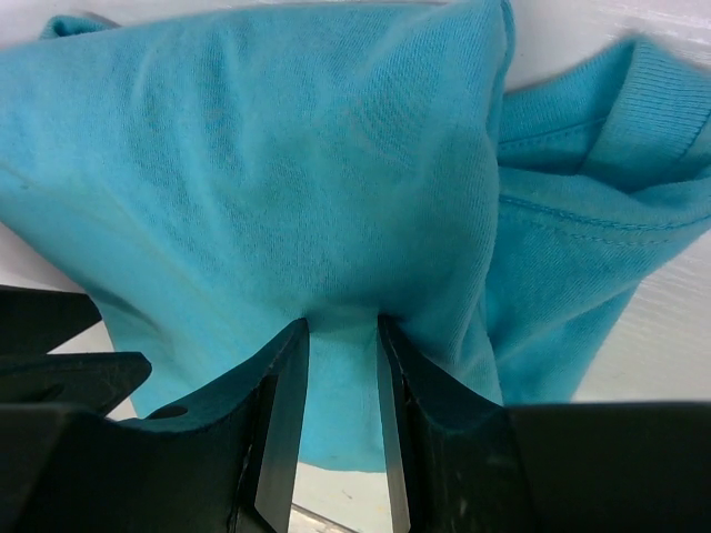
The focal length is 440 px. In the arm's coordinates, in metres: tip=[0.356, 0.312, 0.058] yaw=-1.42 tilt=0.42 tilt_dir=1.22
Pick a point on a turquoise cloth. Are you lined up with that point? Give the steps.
Turquoise cloth: at (233, 172)
Where the gripper would land: (342, 326)
Gap right in the picture: about -0.025 m
Gap up in the picture: about 0.055 m
Picture right, in the arm's axes = (cos(yaw), sin(yaw)) = (cos(-1.42), sin(-1.42)) = (0.150, -0.989)
Picture up, in the arm's axes = (-sin(yaw), cos(yaw)) = (0.989, 0.150)
Move = gap right * picture right + gap up * picture up = -0.025 * (0.150, -0.989) + 0.055 * (0.989, 0.150) = (0.051, 0.033) m
Goal = tip + move = (0.356, 0.312) + (0.051, 0.033) = (0.407, 0.345) m
Length of the move = sqrt(0.051^2 + 0.033^2) = 0.061 m
Lined up (within 0.02 m)? 0.061 >= 0.02, so no
